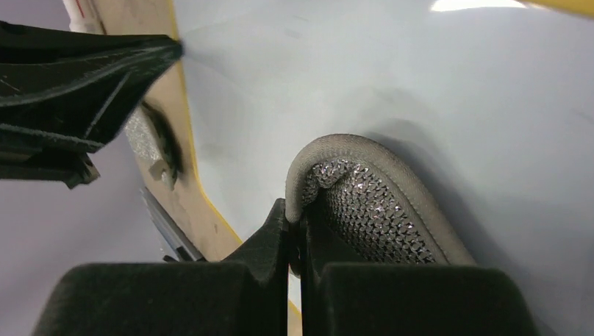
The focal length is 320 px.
Is the spot at pixel 309,91 farther from the camera than the board at 422,86? Format: JSON
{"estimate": true}
What's the camera depth reading for the spot at pixel 159,247 in centimeters? Format: JSON
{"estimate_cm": 70.8}
What's the additional depth of the spot at pixel 48,166 compared with the spot at pixel 348,112 in centimeters? Format: JSON
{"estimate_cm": 6.3}
What distance is the spot at pixel 91,7 from the camera at in centimeters? Format: JSON
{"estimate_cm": 38.4}
What distance is the spot at pixel 462,135 from the camera at in centimeters? Format: JSON
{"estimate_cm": 8.4}
So how far away from us is the spot at pixel 487,201 in this picture in centimeters? Format: JSON
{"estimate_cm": 8.4}
